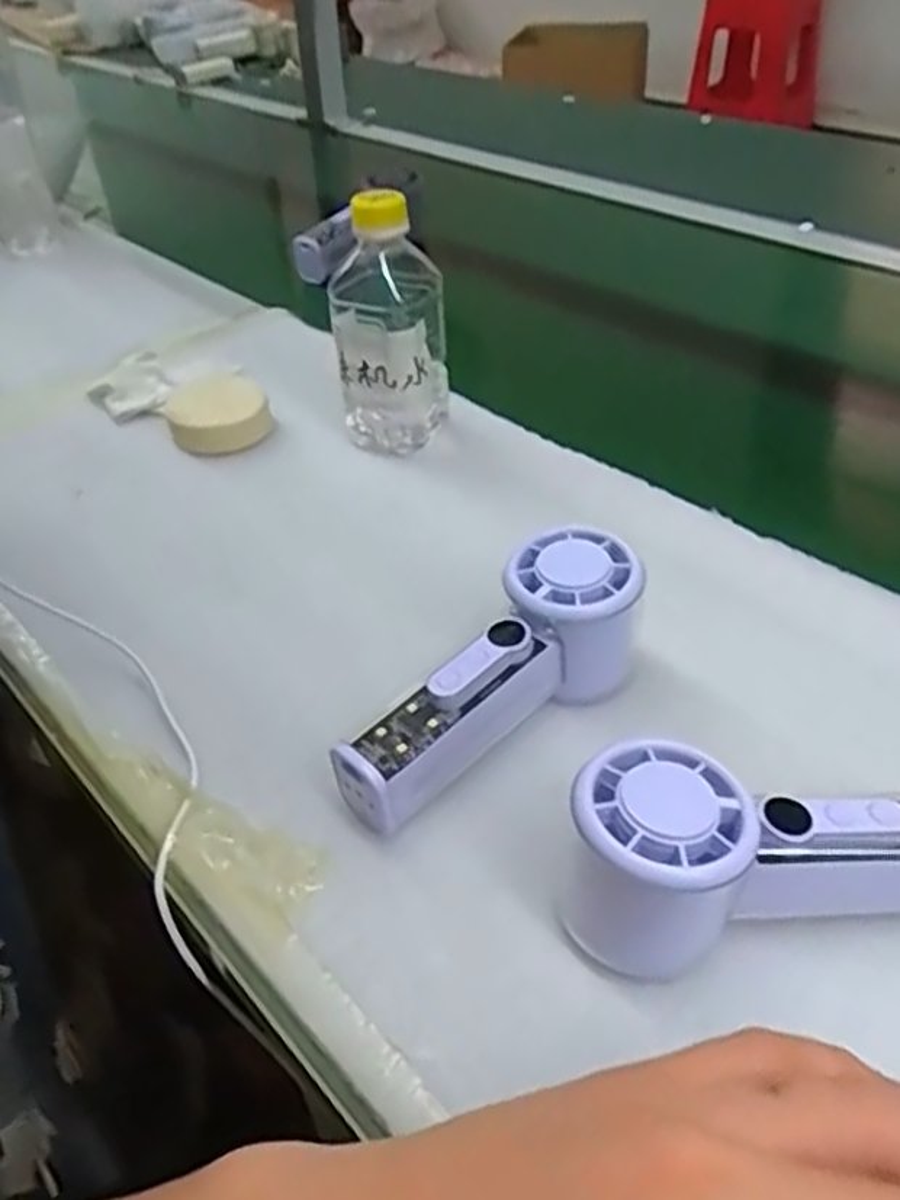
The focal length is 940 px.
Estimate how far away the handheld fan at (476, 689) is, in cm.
37.9
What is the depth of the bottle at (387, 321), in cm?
54.1
